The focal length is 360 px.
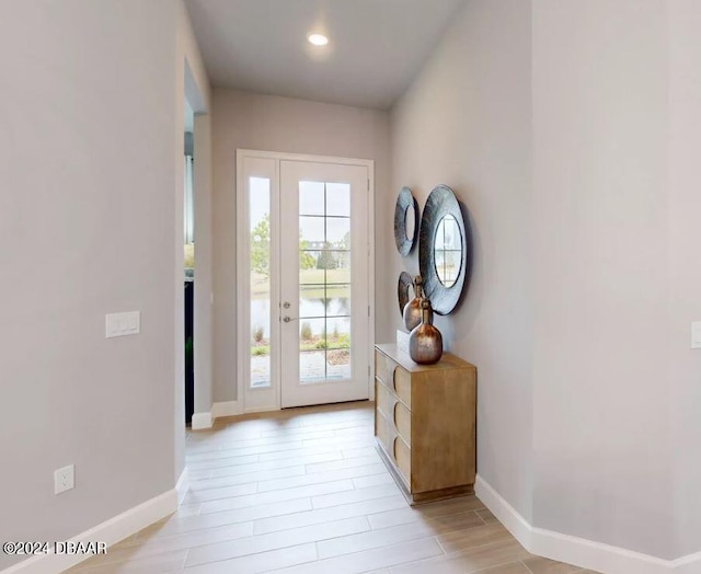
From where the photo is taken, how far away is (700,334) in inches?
60.6

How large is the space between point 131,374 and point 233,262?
1654 millimetres

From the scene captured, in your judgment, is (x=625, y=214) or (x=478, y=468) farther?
(x=478, y=468)

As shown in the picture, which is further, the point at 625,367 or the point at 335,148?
the point at 335,148

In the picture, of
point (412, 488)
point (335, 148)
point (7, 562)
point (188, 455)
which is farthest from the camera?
point (335, 148)

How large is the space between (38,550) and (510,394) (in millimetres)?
2273

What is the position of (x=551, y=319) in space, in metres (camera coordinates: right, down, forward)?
(0.95, 0.15, 1.69)

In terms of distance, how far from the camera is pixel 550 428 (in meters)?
1.70

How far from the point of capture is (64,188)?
1.61 metres

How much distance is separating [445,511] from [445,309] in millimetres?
1205

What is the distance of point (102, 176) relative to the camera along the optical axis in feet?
5.75

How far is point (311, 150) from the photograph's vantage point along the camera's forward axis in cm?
355

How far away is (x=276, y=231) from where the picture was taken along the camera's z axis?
3467mm

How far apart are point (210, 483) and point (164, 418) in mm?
609

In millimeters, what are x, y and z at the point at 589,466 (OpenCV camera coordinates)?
(1109, 830, 1660)

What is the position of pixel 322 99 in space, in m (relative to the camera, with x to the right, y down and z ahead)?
(-0.27, -1.84, 3.52)

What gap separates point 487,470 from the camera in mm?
2080

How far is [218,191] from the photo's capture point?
3340 mm

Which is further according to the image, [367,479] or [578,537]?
[367,479]

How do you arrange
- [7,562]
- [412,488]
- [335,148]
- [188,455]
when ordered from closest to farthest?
[7,562], [412,488], [188,455], [335,148]

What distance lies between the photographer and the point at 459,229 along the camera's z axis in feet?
7.55

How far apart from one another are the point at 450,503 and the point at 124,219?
2.41 m

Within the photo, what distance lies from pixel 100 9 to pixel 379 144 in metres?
2.54
